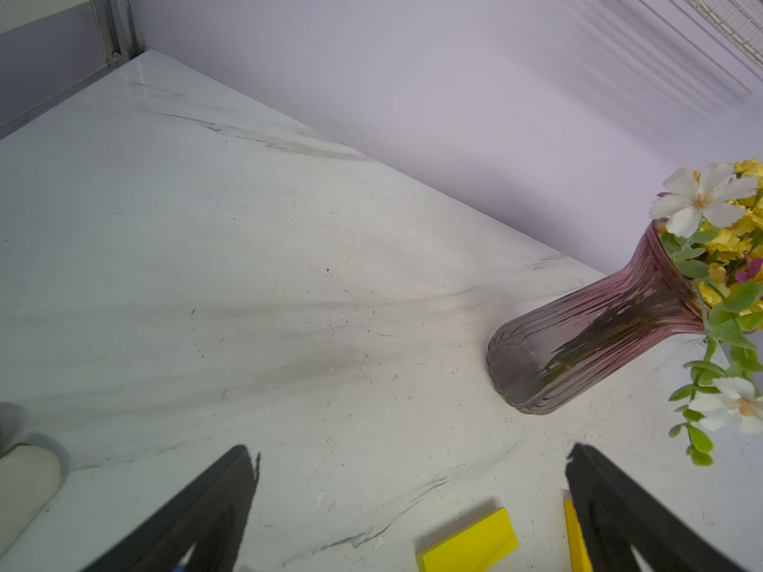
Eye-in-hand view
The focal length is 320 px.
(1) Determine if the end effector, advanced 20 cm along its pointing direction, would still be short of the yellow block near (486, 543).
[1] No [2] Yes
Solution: 1
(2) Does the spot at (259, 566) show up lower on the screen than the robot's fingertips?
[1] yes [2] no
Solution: 1
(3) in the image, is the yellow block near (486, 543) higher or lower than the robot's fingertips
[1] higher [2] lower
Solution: 2
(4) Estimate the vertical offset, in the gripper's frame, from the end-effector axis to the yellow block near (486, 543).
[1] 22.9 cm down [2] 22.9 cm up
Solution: 1
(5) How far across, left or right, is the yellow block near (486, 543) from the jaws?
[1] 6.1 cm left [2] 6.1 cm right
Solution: 2
